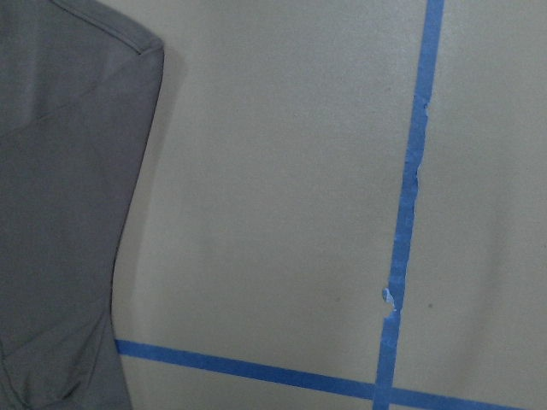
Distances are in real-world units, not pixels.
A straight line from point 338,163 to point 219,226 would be 3 in long.
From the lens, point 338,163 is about 10 in away.
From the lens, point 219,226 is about 10 in away.
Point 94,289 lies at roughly 10 in from the camera.
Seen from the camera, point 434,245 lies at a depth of 9 in.
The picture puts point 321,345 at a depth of 10 in.
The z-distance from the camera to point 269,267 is 10 in.
